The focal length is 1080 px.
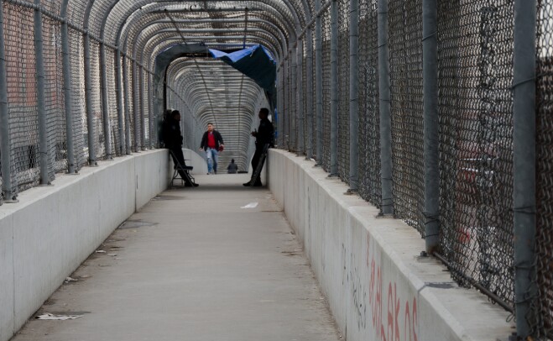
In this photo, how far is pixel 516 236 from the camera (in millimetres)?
3323

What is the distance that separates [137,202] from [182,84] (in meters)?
18.5

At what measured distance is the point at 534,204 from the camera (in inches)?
129

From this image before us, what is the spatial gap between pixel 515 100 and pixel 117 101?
15.4m

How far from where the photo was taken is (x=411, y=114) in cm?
588

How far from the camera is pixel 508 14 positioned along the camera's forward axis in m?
3.68

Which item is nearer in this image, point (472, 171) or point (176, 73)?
point (472, 171)

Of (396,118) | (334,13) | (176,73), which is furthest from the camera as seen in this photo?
(176,73)

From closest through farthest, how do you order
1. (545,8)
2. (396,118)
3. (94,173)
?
(545,8), (396,118), (94,173)

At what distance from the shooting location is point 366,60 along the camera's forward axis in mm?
8032

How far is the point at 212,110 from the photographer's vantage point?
50.5 meters

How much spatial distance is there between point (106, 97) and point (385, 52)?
10.4m

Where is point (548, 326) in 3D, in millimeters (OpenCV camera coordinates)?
(802, 459, 3223)

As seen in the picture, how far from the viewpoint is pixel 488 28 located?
13.0ft

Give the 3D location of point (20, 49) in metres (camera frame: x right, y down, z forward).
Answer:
(-2.33, -1.10, 9.77)

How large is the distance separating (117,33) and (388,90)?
1212 centimetres

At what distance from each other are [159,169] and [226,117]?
102 feet

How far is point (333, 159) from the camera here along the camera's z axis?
34.0 ft

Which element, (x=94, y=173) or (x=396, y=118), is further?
(x=94, y=173)

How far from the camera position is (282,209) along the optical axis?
57.7 feet

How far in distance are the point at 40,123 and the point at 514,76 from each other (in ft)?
24.9

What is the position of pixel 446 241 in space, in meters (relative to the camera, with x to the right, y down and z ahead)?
(0.74, 0.31, 4.76)

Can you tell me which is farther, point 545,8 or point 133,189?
point 133,189
